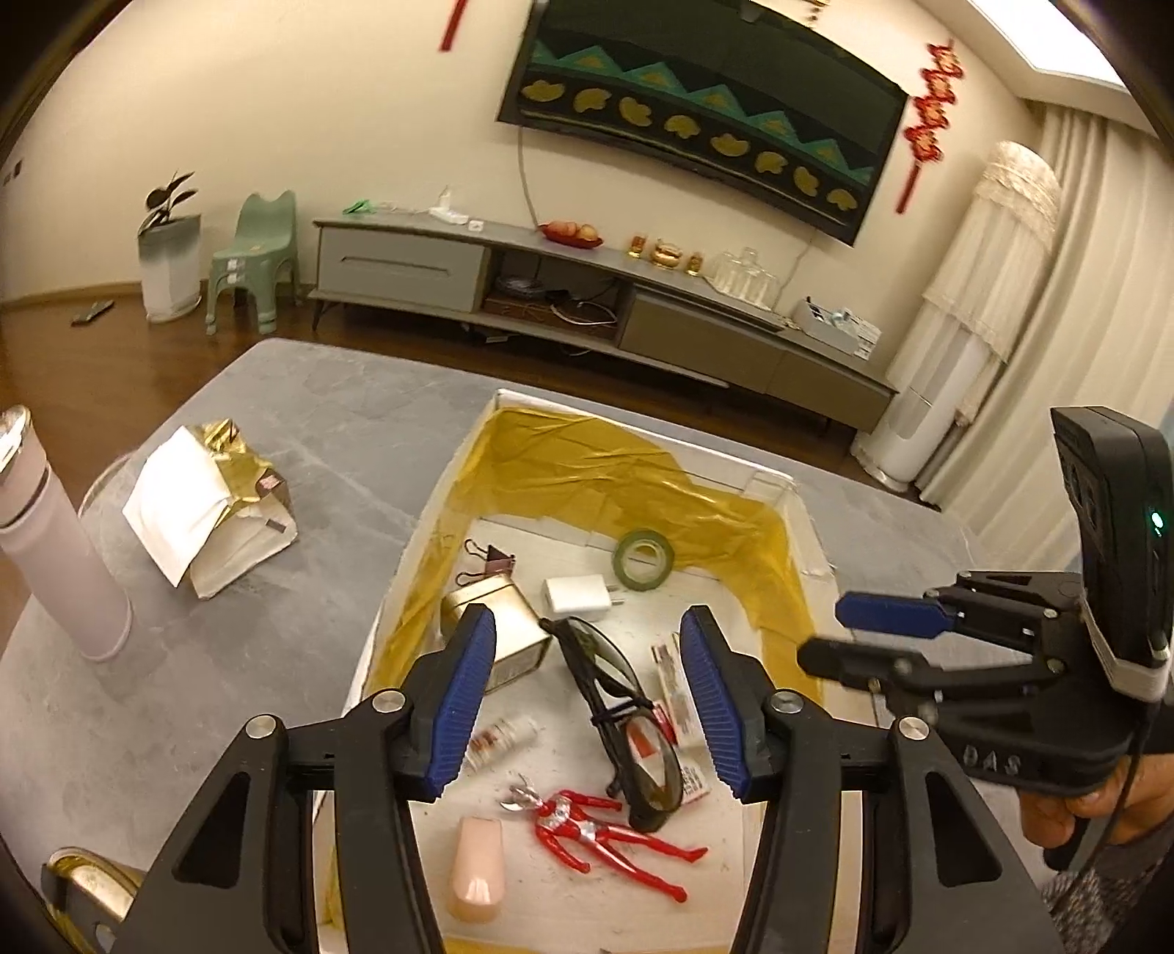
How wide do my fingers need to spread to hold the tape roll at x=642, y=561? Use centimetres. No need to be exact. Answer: 5 cm
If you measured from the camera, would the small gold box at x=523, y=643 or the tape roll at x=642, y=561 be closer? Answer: the small gold box
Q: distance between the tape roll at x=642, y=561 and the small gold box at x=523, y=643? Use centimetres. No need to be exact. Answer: 13 cm
